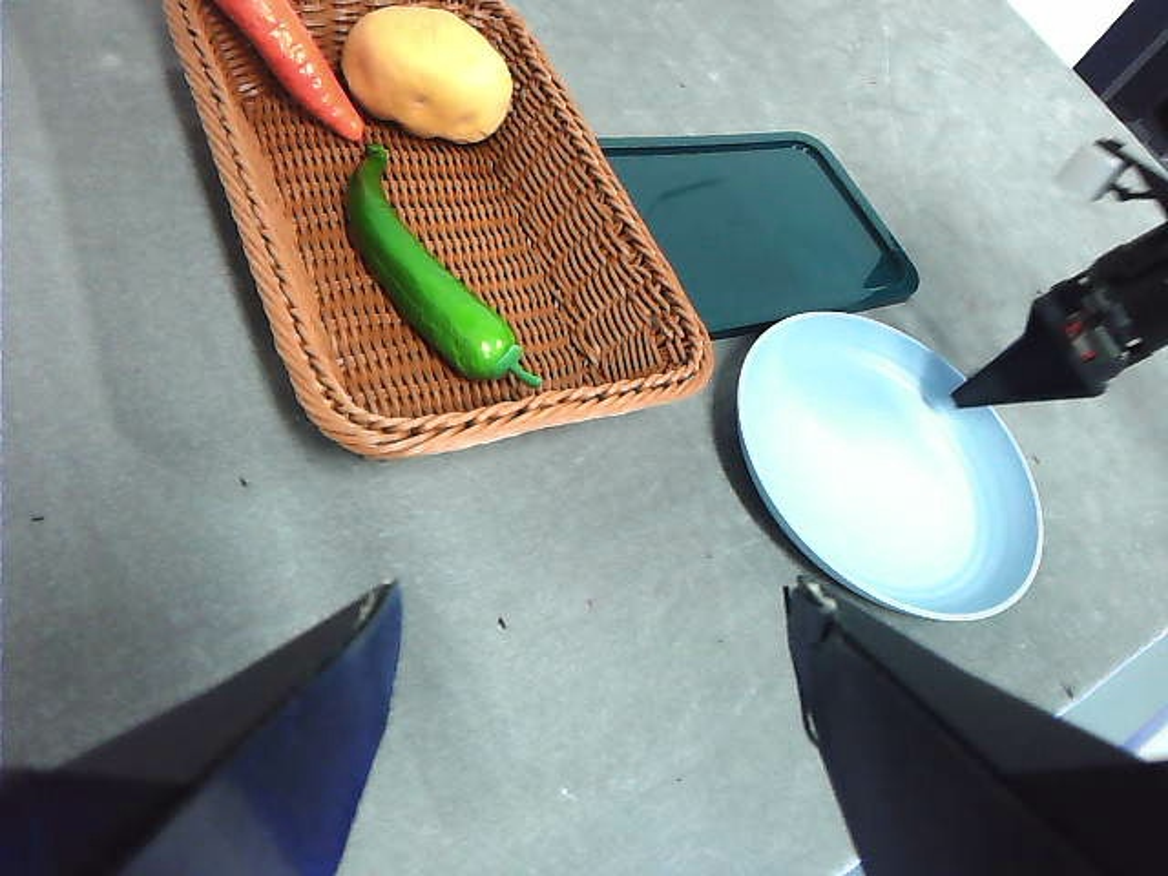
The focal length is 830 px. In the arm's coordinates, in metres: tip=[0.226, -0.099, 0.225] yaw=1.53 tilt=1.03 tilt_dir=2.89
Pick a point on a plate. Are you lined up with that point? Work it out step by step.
Plate: pixel (875, 475)
Spot straight below the gripper: (401, 856)
Offset right in the picture ≈ 0.246 m
Offset up in the picture ≈ 0.216 m
Picture right, in the arm's axes = (cos(yaw), sin(yaw)) = (cos(1.53), sin(1.53)) = (0.041, 0.999)
Picture up, in the arm's axes = (-sin(yaw), cos(yaw)) = (-0.999, 0.041)
Move = offset right * picture right + offset up * picture up = 0.246 * (0.041, 0.999) + 0.216 * (-0.999, 0.041) = (-0.206, 0.255) m
Goal = tip + move = (0.226, -0.099) + (-0.206, 0.255) = (0.020, 0.156) m
Length of the move = sqrt((-0.206)^2 + 0.255^2) = 0.328 m
Lined up (within 0.02 m)? 0.328 >= 0.02, so no
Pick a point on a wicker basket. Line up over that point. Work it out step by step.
Wicker basket: pixel (329, 393)
Spot straight below the gripper: (401, 856)
Offset right in the picture ≈ -0.057 m
Offset up in the picture ≈ 0.143 m
Picture right, in the arm's axes = (cos(yaw), sin(yaw)) = (cos(1.53), sin(1.53)) = (0.041, 0.999)
Picture up, in the arm's axes = (-sin(yaw), cos(yaw)) = (-0.999, 0.041)
Move = offset right * picture right + offset up * picture up = -0.057 * (0.041, 0.999) + 0.143 * (-0.999, 0.041) = (-0.145, -0.051) m
Goal = tip + move = (0.226, -0.099) + (-0.145, -0.051) = (0.081, -0.150) m
Length of the move = sqrt((-0.145)^2 + (-0.051)^2) = 0.154 m
Lined up before the move (within 0.02 m)? 0.154 >= 0.02, so no
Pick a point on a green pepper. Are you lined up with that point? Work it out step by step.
Green pepper: pixel (431, 285)
Spot straight below the gripper: (401, 856)
Offset right in the picture ≈ -0.025 m (measured parallel to the ground, though from here the point appears right of the landing spot)
Offset up in the picture ≈ 0.231 m
Picture right, in the arm's axes = (cos(yaw), sin(yaw)) = (cos(1.53), sin(1.53)) = (0.041, 0.999)
Picture up, in the arm's axes = (-sin(yaw), cos(yaw)) = (-0.999, 0.041)
Move = offset right * picture right + offset up * picture up = -0.025 * (0.041, 0.999) + 0.231 * (-0.999, 0.041) = (-0.232, -0.016) m
Goal = tip + move = (0.226, -0.099) + (-0.232, -0.016) = (-0.006, -0.115) m
Length of the move = sqrt((-0.232)^2 + (-0.016)^2) = 0.233 m
Lined up (within 0.02 m)? 0.233 >= 0.02, so no
